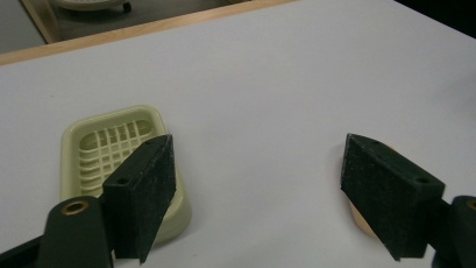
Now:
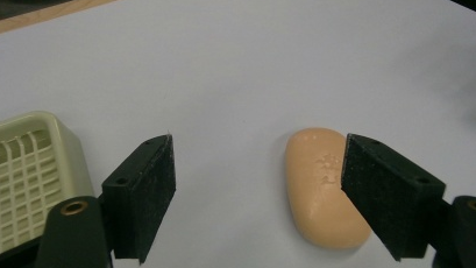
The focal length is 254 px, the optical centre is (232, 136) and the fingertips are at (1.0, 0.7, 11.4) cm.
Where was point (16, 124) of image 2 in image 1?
[126, 113]
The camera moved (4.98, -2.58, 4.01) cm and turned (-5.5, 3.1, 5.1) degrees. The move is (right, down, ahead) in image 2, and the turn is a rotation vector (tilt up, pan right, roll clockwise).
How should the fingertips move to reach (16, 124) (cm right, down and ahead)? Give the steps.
Match in image 1: (126, 113)
Lens distortion: small
Corrected for the turn = (126, 113) rotated by (5.5, -3.1, -5.1) degrees = (105, 98)
Parallax in x = 105 - 16 = 89 px
Pixels from centre = 105 - 232 = -127 px
Depth = (focal length * move right - pixels from centre * move ahead) / parallax = (254 * 4.98 - (-127) * 4.01) / 89 = (1264.92 - (-509.27)) / 89 = 1774.19 / 89 = 19.9 cm
Right of the camera: about -17.2 cm
Down from the camera: about -1.0 cm
From the fingertips = (right, down, depth) - fingertips = (-17.2, -1.0, 19.9) - (1.0, 0.7, 11.4) = (-18.2, -1.7, 8.5) cm
Would closing now pinch that exact spot? no
